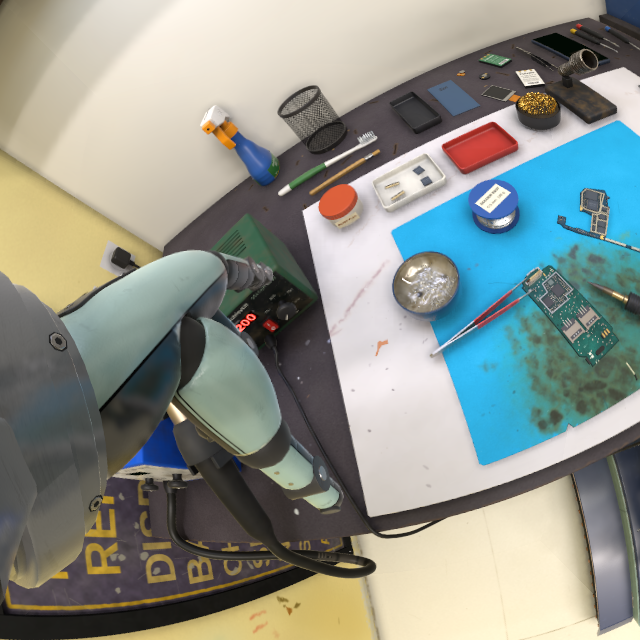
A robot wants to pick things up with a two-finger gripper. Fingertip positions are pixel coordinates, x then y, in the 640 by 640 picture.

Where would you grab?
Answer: [[476, 125], [509, 162]]

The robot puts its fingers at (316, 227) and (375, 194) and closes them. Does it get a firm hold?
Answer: Yes

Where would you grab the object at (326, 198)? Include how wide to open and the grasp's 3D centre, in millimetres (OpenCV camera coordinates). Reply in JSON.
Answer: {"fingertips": [[322, 227], [366, 192]], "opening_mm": 74, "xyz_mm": [32, -143, 406]}

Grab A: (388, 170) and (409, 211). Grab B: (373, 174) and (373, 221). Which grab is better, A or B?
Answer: A

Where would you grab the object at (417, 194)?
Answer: [[404, 161], [424, 201]]

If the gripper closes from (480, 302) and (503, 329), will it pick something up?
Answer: Yes

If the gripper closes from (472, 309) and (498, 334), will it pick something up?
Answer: Yes

